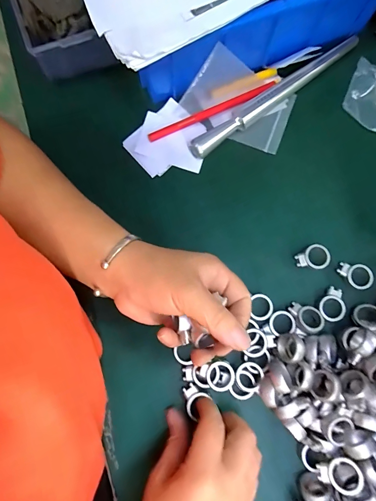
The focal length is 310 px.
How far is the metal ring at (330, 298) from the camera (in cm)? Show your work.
Edges: (332, 286), (332, 322)
True size parallel to the image plane ≈ 3.6 cm
Size in pixels = 322 - 286 = 36 px
Depth = focal length * true size / size in pixels = 310 * 3.6 / 36 = 31.0 cm
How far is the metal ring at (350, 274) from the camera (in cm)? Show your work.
Edges: (340, 262), (368, 288)
True size parallel to the image plane ≈ 3.9 cm
Size in pixels = sqrt((368 - 340)^2 + (288 - 262)^2) = 38 px
Depth = focal length * true size / size in pixels = 310 * 3.9 / 38 = 31.8 cm
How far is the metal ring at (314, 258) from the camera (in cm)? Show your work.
Edges: (294, 257), (331, 257)
True size parallel to the image plane ≈ 3.8 cm
Size in pixels = 331 - 294 = 37 px
Depth = focal length * true size / size in pixels = 310 * 3.8 / 37 = 31.8 cm
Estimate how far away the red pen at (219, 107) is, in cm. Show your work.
Edges: (148, 138), (275, 84)
True size parallel to the image plane ≈ 15.3 cm
Size in pixels = sqrt((275 - 148)^2 + (138 - 84)^2) = 138 px
Depth = focal length * true size / size in pixels = 310 * 15.3 / 138 = 34.4 cm
